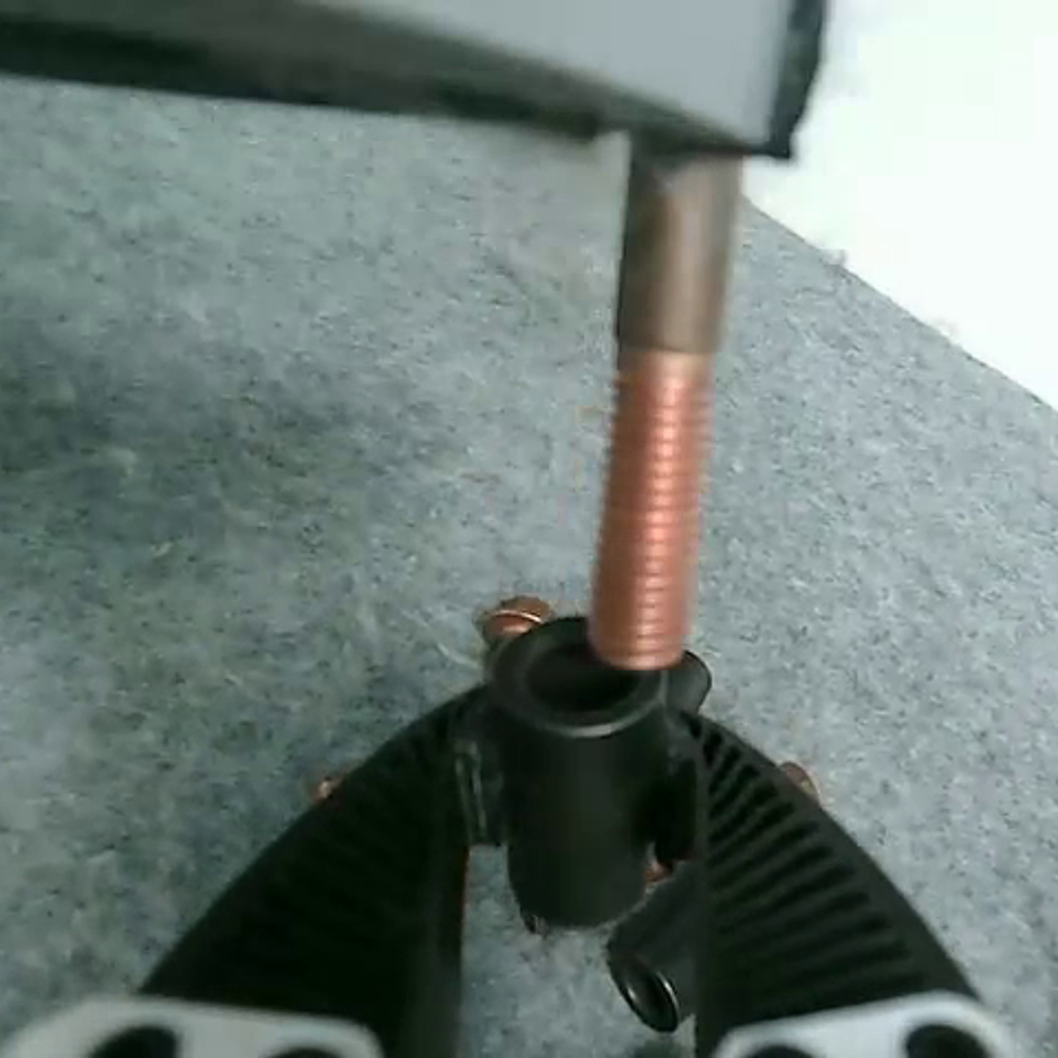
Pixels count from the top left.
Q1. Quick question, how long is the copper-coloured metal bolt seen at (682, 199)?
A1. 5 cm

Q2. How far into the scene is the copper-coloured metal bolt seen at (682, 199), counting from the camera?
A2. 8 cm

